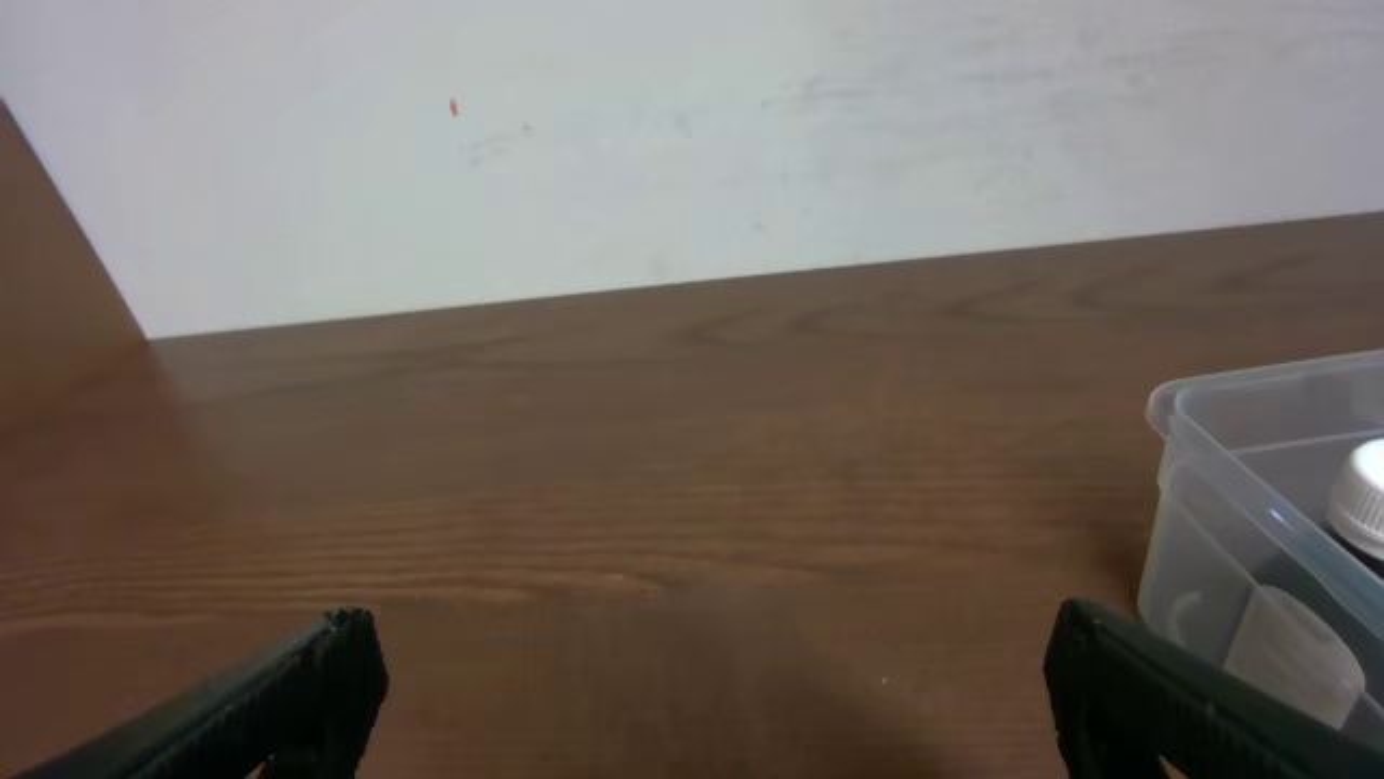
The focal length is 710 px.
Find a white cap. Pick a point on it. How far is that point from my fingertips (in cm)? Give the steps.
Where the fingertips would meet: at (690, 640), depth ≈ 9.5 cm
White cap: at (1348, 518), depth ≈ 17.9 cm
Forward = object depth - fingertip depth = 17.9 - 9.5 = 8.4 cm
Right of the fingertips ≈ 16.9 cm
Down from the fingertips ≈ -0.1 cm
Total distance = sqrt(forward^2 + right^2 + down^2) = sqrt(8.4^2 + 16.9^2 + (-0.1)^2) = 18.9 cm
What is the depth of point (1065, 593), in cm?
29.7
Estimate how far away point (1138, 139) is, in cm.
55.2
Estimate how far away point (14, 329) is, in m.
0.568
